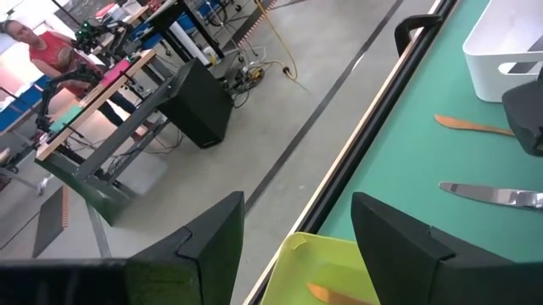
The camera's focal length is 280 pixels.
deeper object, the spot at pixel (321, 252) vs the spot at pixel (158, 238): the spot at pixel (158, 238)
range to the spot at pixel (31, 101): 3.28m
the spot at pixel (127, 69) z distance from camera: 2.19m
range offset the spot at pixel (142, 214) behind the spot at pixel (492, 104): 2.00m
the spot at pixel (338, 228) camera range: 0.34m
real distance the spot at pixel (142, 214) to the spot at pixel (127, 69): 1.21m
